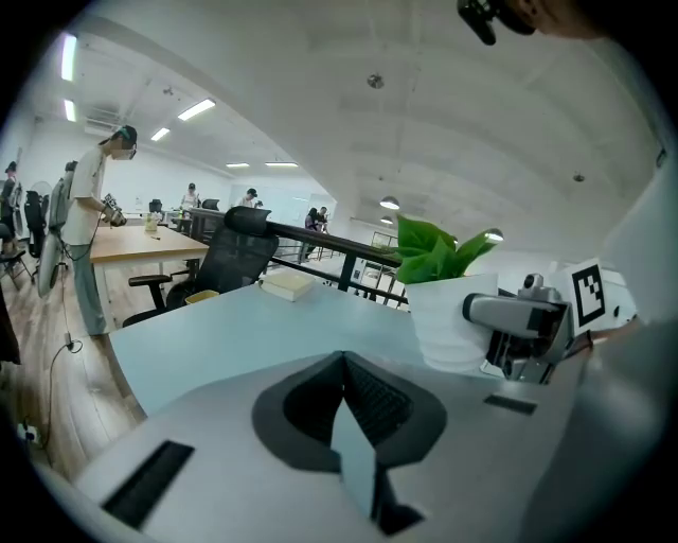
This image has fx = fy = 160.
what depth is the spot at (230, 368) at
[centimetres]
around 23 centimetres

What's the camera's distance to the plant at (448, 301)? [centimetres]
around 14 centimetres

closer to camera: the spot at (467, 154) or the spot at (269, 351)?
the spot at (269, 351)

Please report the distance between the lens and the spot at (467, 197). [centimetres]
around 384 centimetres

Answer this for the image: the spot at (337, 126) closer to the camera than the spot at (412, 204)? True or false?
true

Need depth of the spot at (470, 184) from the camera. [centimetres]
around 321 centimetres

